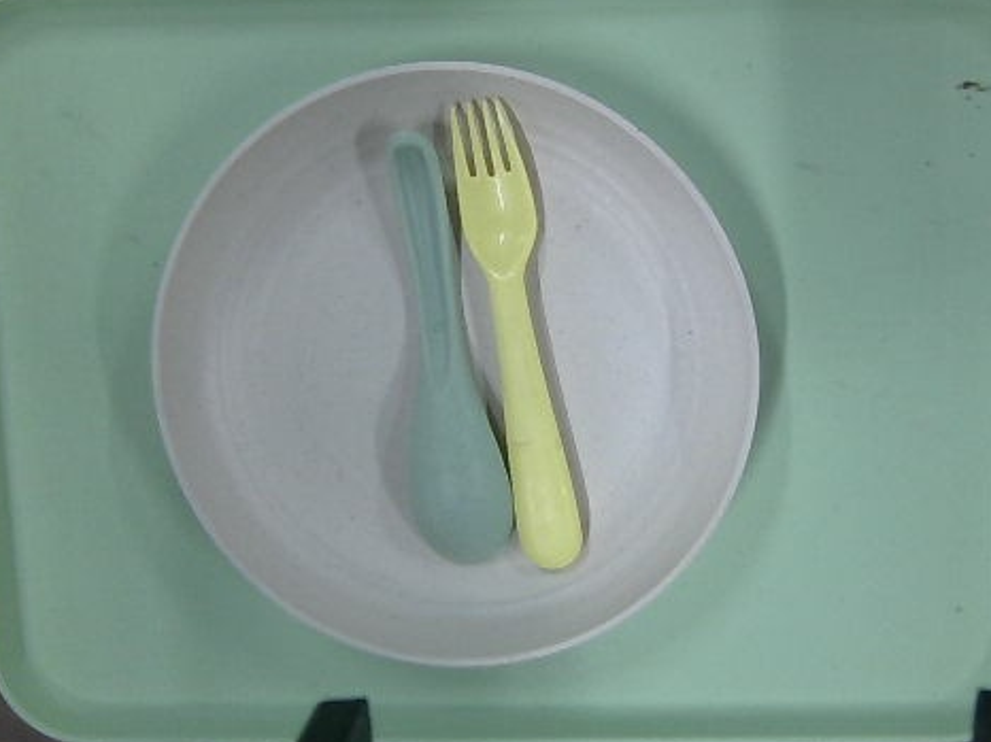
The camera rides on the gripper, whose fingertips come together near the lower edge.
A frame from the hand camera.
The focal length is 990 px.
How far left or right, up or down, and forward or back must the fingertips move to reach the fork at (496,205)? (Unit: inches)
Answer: 1.8 inches left, 3.6 inches up and 7.2 inches forward
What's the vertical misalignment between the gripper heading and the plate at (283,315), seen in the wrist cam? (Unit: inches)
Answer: 2.1 inches up
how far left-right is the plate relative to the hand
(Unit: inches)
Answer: 4.7 inches left
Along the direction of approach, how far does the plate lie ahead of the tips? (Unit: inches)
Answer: 7.5 inches
